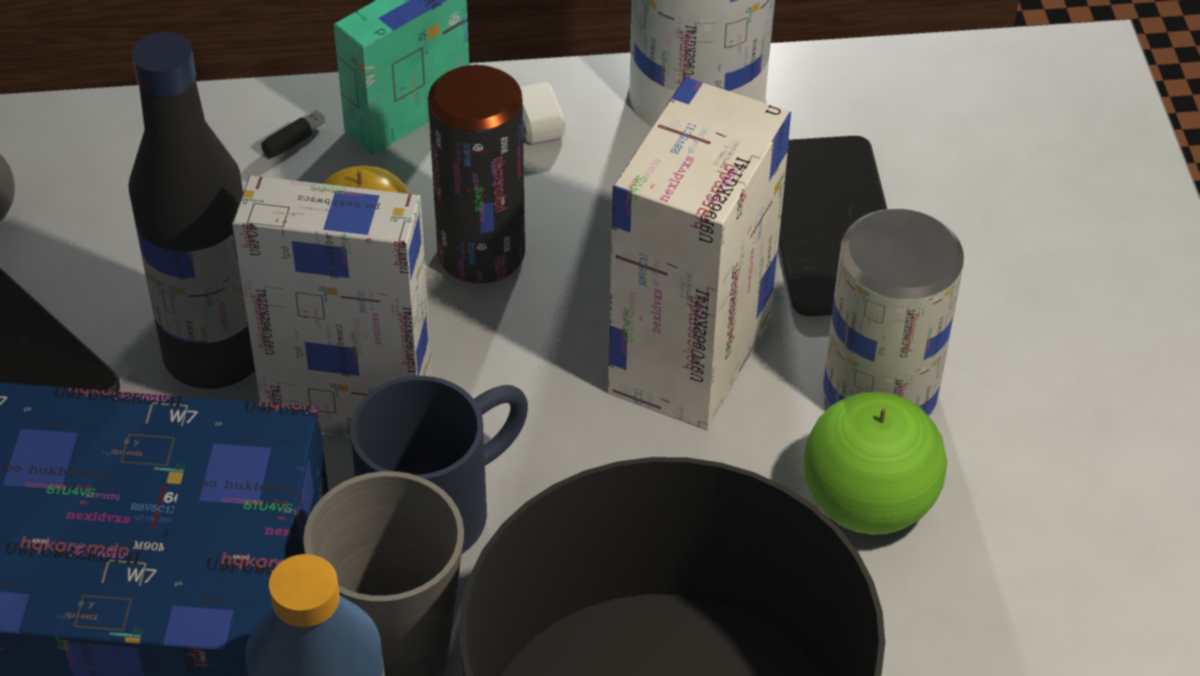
Distance, the plug at (542, 114) to the cup at (394, 556)? Give it in m. A rough figure will do.
0.4
The cup at (394, 556) further away than pixel (958, 76)?
No.
How much further from the lens than the bottle at (188, 222) is the plug at (542, 114)? Give it in m. A rough figure will do.
0.2
Can you tell me which is farther away, the box at (332, 292) or pixel (425, 225)?
pixel (425, 225)
pixel (593, 649) or pixel (537, 139) nearer to camera
pixel (593, 649)
Camera distance of pixel (350, 391)? Give it in m. A rough figure will do.
1.3
